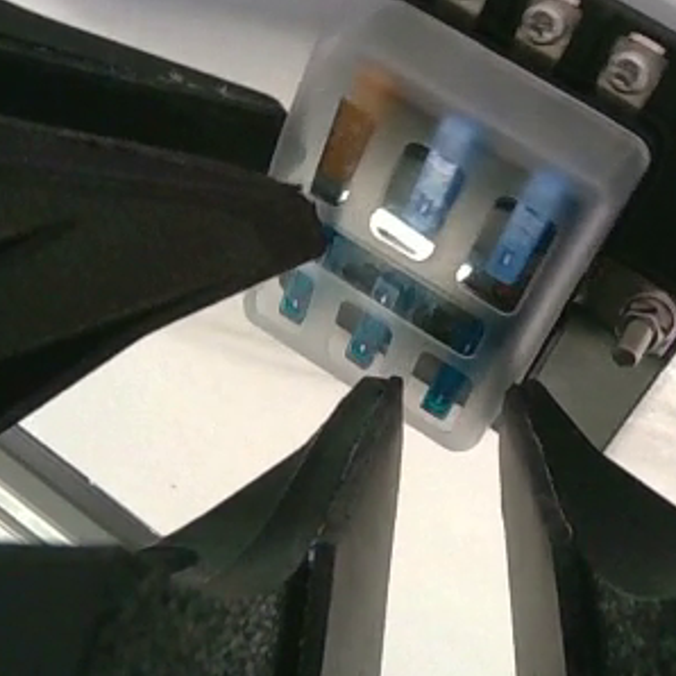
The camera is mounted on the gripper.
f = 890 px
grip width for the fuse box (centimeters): 5.2
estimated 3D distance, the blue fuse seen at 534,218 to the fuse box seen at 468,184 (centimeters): 1.1
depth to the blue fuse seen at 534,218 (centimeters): 13.2
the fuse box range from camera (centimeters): 13.3
